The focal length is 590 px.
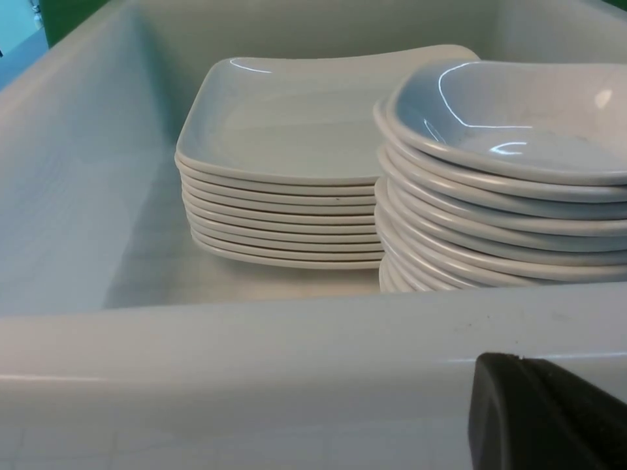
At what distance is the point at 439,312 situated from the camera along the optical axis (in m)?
0.151

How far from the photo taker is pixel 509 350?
0.139 metres

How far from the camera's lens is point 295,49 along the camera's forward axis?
1.921 ft

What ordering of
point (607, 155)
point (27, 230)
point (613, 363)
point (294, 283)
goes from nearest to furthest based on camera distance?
point (613, 363)
point (607, 155)
point (27, 230)
point (294, 283)

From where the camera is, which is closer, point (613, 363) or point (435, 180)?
point (613, 363)

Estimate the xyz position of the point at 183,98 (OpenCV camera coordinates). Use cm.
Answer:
(-13.2, -13.9, 59.9)

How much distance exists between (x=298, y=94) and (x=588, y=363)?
40.3 centimetres

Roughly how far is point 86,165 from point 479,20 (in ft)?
1.307

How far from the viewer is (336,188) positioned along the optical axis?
0.346m

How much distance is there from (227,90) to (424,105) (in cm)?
26.6

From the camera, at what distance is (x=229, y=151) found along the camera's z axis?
409mm

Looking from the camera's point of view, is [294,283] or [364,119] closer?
[294,283]

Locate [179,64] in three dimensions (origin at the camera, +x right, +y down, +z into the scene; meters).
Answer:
(-0.132, -0.168, 0.584)

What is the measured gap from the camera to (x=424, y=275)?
226 mm

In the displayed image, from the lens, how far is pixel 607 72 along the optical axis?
27.6cm

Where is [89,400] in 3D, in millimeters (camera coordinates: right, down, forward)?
(-55, 40, 142)

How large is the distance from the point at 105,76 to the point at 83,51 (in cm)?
3.0

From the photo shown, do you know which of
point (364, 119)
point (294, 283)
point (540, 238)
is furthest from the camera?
point (364, 119)

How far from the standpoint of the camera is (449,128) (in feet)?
0.910

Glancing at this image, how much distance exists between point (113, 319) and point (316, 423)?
60mm

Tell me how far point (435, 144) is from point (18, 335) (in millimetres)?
144

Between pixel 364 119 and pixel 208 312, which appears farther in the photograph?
pixel 364 119

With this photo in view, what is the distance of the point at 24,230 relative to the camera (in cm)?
31.5
